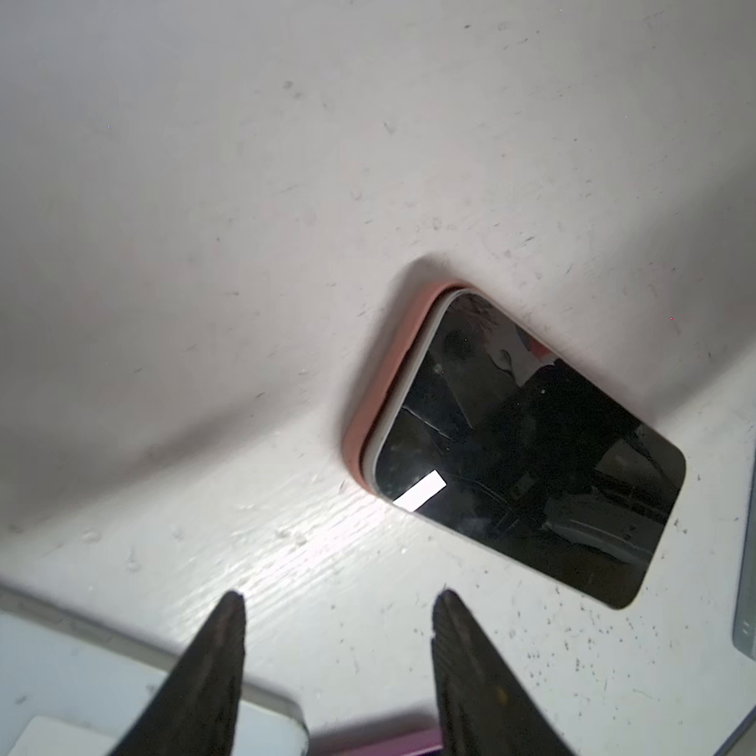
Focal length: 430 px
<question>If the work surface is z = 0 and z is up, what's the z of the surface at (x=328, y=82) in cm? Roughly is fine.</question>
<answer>0 cm.</answer>
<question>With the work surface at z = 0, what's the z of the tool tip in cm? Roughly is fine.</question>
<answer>5 cm.</answer>
